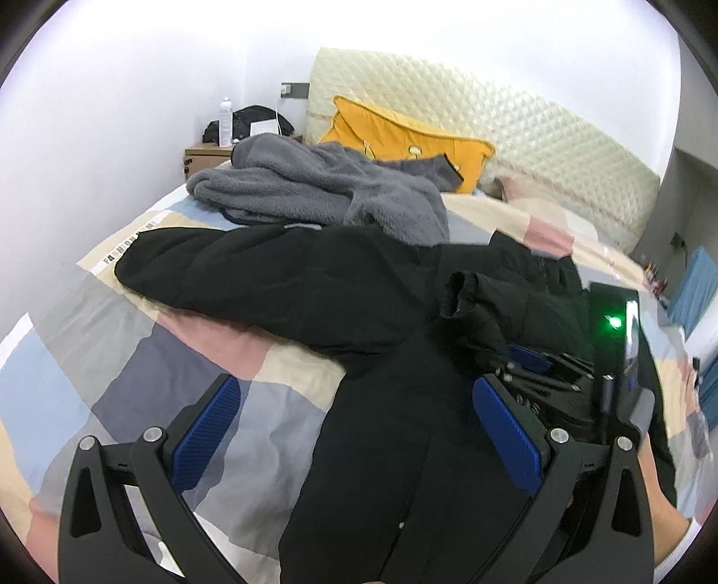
Quick one: depth of pixel (521, 214) in millimeters? Tell me briefly.
Its depth is about 640 mm.
Camera-to-pixel (425, 332) range in millimeters? Tell me briefly.
Roughly 309 mm from the viewpoint.
Estimate the distance from the camera to pixel (155, 251). (Unit: millimeters) Tell me briefly.
Estimated at 341 mm.
How far is pixel (133, 397) from where the picture was taken in millimeters? Tell me briefly.
Approximately 212 mm.
Depth check: which is nearer the camera, pixel (516, 476) or pixel (189, 170)? Tell me briefly.
Pixel (516, 476) is closer.
Does the gap between the lens and pixel (240, 92) exceed 2600 mm? True or false?
false
What distance separates pixel (155, 251) from pixel (516, 476) in millimeters? Tell me briefly.
Somewhere around 475 mm.
